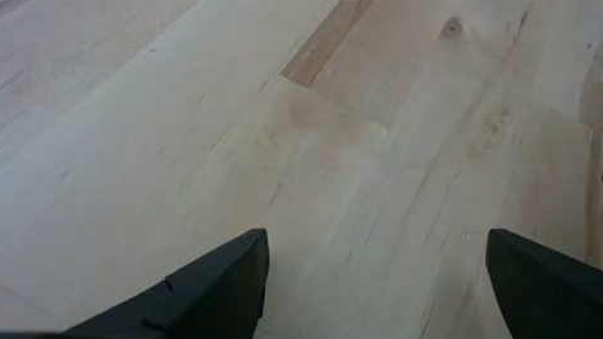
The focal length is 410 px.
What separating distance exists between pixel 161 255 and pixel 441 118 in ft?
0.337

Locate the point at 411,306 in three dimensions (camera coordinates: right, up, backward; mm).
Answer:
(30, -38, -110)

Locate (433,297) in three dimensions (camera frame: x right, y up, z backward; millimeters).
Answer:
(37, -36, -112)

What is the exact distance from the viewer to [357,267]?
115mm

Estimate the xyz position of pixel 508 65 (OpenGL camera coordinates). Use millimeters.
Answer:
(88, 44, -166)

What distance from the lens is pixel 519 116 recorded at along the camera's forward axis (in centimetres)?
15.1

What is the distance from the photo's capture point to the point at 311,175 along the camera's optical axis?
0.128 meters

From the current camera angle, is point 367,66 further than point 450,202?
Yes

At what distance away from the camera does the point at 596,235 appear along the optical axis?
0.127 m

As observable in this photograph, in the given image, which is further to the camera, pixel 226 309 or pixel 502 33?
pixel 502 33

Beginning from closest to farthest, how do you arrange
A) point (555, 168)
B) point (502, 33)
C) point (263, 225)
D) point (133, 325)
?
1. point (133, 325)
2. point (263, 225)
3. point (555, 168)
4. point (502, 33)

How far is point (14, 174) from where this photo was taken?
0.120m

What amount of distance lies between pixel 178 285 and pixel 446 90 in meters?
0.122

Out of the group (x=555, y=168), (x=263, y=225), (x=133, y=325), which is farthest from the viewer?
(x=555, y=168)

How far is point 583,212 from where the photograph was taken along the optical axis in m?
0.131

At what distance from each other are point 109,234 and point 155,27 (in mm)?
80

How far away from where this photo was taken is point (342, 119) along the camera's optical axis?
14.1 centimetres

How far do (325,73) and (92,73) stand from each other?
3.06 inches

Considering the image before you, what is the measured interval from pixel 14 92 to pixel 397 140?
0.121 meters

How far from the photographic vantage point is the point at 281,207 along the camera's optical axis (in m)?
0.122

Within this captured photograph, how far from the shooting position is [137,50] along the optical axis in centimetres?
14.8

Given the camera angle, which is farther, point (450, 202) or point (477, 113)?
point (477, 113)

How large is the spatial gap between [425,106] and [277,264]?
0.264ft
